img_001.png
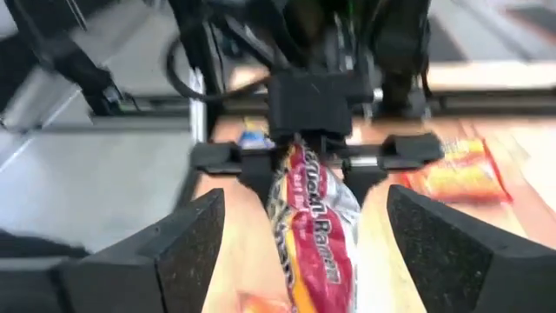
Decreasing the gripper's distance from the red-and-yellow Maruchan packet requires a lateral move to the right.
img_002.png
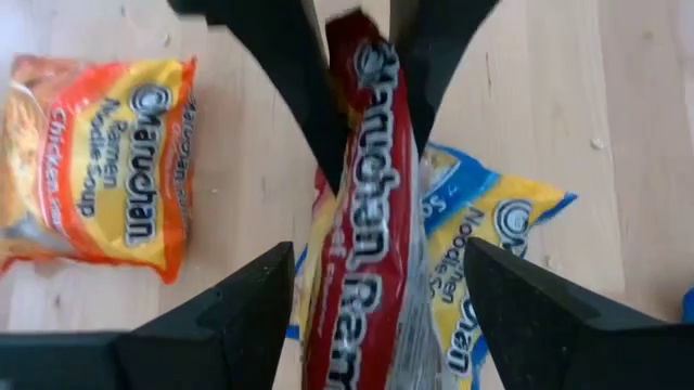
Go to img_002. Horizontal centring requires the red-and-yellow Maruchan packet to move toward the right.
